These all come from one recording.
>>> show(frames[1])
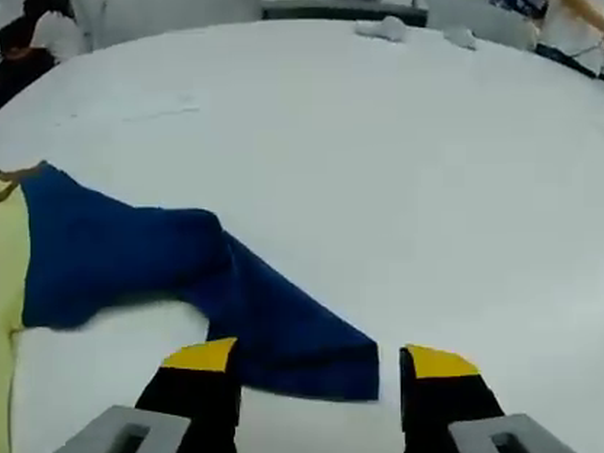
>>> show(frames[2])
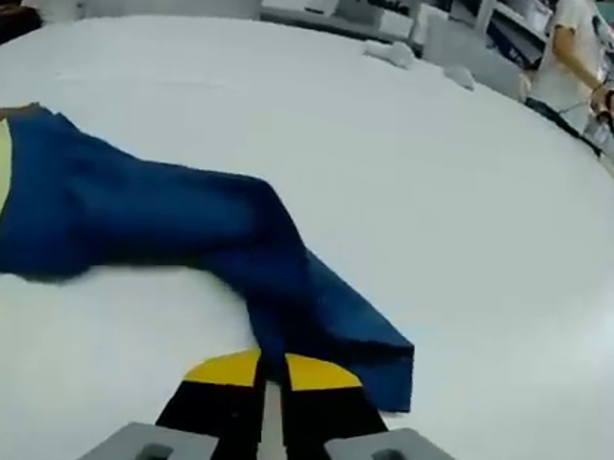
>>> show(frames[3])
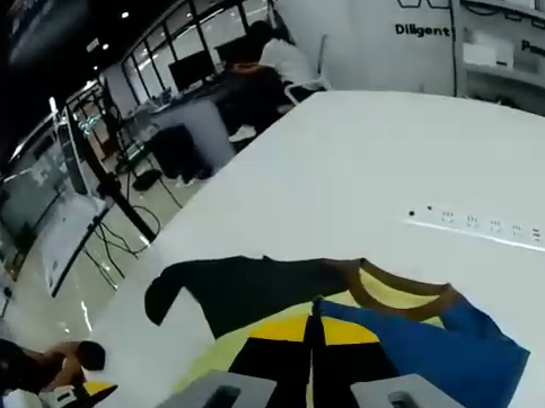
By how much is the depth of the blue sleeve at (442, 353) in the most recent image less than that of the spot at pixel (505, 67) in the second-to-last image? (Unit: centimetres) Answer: 78
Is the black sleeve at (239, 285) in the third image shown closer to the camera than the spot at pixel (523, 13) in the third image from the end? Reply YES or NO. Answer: YES
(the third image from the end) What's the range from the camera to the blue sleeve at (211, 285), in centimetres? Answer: 17
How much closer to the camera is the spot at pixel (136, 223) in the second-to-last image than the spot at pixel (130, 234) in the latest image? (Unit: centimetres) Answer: 200
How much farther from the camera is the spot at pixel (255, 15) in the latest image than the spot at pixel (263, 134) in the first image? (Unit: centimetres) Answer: 232
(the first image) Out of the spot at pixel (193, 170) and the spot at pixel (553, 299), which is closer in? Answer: spot at pixel (553, 299)
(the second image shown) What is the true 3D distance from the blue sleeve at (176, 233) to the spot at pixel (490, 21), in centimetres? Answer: 321
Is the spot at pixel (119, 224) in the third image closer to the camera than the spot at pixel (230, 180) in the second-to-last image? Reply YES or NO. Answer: NO
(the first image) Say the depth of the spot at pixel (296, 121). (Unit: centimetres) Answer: 31
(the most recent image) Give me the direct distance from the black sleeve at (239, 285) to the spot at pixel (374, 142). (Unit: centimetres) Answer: 42
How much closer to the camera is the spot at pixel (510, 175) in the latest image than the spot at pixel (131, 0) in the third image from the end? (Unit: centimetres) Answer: 138
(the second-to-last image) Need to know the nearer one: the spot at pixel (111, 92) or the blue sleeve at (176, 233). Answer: blue sleeve at (176, 233)
